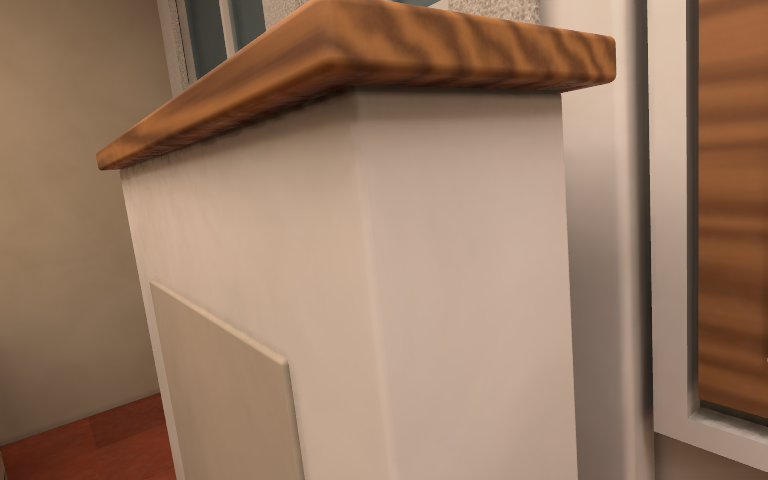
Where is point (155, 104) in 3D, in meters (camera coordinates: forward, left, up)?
(3.121, 1.512, 0.896)

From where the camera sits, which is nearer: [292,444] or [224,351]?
[292,444]

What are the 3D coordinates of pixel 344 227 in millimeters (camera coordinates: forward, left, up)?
(483, 40, 13)

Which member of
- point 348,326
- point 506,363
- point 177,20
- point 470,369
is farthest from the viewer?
point 177,20

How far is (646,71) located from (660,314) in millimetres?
459

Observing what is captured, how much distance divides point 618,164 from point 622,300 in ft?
0.857

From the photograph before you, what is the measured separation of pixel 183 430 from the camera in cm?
134.1

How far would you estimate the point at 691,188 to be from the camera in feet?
2.719

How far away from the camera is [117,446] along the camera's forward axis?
8.552 ft

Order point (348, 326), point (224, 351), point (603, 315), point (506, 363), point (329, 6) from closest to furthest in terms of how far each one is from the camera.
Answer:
point (329, 6), point (348, 326), point (506, 363), point (224, 351), point (603, 315)

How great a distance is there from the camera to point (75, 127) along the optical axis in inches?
112.71

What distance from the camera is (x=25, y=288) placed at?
9.068 feet

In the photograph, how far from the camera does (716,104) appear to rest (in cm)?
75.7

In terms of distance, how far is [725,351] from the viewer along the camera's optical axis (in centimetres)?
80.8

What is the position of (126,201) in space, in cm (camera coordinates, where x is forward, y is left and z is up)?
(149.0, 81.3, 12.2)

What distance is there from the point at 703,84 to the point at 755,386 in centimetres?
50.5

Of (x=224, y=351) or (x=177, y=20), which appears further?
(x=177, y=20)

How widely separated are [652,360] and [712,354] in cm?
16.7

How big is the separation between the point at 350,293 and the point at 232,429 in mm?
591

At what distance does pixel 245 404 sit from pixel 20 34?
117.27 inches

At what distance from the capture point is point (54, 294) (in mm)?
2851

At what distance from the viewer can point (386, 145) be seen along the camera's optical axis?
1.521 ft

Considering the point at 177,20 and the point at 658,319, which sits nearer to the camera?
the point at 658,319
